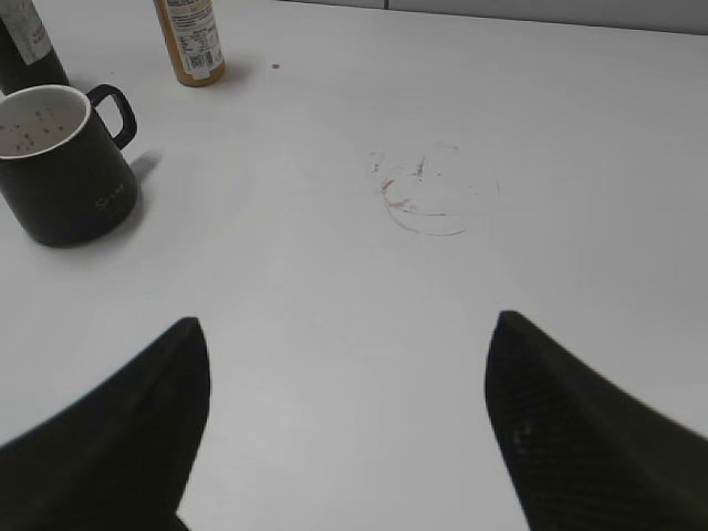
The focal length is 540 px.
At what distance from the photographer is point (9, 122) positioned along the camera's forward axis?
1.282 ft

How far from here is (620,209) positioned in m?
0.43

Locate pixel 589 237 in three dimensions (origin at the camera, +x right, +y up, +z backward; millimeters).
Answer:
(175, 6, -411)

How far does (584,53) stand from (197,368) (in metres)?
0.57

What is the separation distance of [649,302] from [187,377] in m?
0.36

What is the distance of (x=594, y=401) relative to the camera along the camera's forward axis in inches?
3.31

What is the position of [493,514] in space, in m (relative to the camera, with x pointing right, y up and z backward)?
(0.073, -0.144, -0.292)

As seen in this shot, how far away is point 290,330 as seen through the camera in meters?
0.36

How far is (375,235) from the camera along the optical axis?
41.7 centimetres

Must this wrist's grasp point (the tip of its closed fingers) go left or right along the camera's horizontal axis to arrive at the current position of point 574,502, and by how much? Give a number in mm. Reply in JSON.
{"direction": "right", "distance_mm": 34}

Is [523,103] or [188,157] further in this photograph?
[523,103]

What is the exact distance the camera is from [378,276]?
392 millimetres

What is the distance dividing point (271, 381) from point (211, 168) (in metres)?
0.21

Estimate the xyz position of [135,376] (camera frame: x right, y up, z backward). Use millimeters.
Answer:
(-37, -22, -91)

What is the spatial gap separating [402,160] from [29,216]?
0.29 metres

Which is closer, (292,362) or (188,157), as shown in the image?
(292,362)

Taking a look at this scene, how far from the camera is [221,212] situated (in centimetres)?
43.4

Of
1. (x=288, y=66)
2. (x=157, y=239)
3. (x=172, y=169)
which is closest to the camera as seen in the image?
(x=157, y=239)

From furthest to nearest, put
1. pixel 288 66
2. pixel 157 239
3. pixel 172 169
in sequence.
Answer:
pixel 288 66, pixel 172 169, pixel 157 239

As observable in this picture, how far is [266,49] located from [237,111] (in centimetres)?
10.8

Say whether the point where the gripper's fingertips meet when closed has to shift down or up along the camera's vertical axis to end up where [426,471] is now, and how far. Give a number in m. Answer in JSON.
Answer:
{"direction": "down", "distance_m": 0.102}

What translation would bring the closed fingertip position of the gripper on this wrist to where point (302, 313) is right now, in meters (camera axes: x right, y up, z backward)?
(-0.036, -0.022, -0.252)

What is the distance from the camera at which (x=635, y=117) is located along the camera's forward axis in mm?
499

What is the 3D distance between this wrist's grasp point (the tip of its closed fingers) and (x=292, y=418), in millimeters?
224

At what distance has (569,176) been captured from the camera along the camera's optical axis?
0.45 m

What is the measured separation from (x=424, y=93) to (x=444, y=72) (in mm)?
41
